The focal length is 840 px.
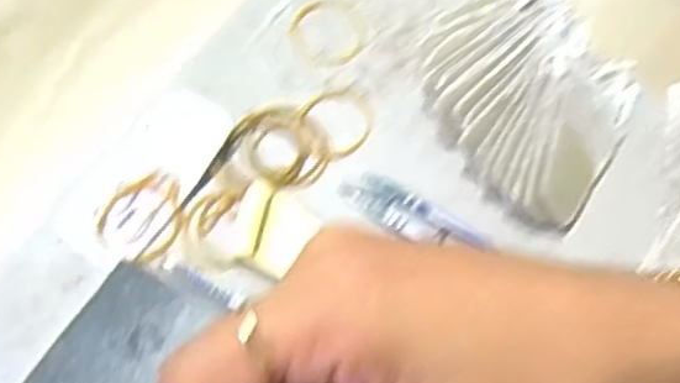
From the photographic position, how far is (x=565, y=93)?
45.2 cm

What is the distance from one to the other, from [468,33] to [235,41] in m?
0.14

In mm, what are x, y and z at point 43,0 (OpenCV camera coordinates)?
(-182, -117, 527)

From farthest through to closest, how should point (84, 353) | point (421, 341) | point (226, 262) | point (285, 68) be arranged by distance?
1. point (285, 68)
2. point (226, 262)
3. point (84, 353)
4. point (421, 341)

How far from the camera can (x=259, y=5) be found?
0.52 m

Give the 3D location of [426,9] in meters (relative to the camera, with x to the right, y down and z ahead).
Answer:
(0.054, -0.113, 0.518)

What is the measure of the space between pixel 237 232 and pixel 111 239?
0.07 metres

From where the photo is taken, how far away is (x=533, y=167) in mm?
448

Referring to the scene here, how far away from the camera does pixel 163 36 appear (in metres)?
0.51

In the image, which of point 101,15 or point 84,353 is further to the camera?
point 101,15

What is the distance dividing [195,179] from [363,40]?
0.441 ft

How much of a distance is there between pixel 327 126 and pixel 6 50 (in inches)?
7.81

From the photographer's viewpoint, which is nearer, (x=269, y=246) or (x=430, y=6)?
(x=269, y=246)

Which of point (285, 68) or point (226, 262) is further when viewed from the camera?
point (285, 68)

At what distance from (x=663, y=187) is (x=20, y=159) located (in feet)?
1.19

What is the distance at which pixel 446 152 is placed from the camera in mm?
481

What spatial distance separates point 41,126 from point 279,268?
16.5 cm

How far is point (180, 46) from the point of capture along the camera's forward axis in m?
0.51

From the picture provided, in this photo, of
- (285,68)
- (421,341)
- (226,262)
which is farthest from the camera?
(285,68)

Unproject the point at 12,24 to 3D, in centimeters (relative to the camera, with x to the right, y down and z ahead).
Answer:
(-19.8, -10.1, 52.0)

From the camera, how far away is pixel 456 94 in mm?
477

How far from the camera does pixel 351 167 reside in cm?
48.1

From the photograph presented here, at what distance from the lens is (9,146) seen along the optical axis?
481 mm
